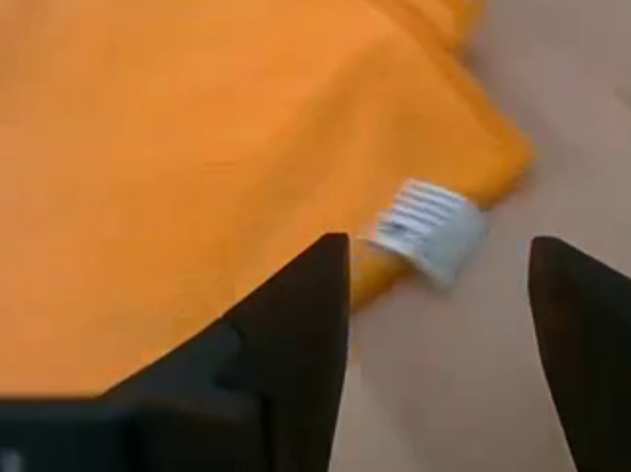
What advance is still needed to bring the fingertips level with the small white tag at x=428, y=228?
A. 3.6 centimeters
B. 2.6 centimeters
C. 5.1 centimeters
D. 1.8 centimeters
C. 5.1 centimeters
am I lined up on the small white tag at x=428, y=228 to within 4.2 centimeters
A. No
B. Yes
B. Yes
